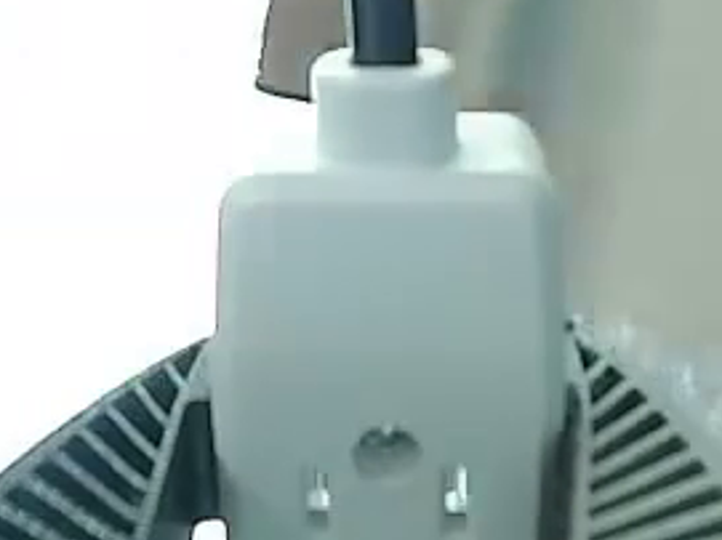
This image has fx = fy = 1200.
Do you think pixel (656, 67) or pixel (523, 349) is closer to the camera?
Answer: pixel (523, 349)
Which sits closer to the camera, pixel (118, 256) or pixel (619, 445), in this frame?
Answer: pixel (619, 445)
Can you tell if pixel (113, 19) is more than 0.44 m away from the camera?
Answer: yes
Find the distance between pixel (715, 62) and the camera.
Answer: 0.383 m
